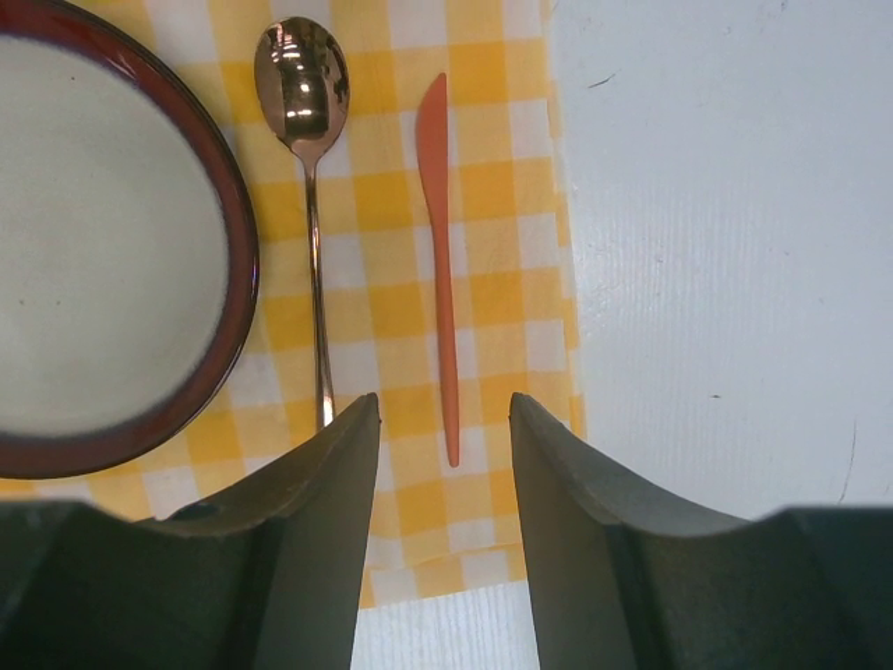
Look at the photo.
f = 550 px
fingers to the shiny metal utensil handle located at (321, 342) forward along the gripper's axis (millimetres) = 84
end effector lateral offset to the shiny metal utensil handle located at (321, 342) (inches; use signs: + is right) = -2.3
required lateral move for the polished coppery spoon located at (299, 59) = left
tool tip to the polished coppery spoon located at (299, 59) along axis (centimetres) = 14.0
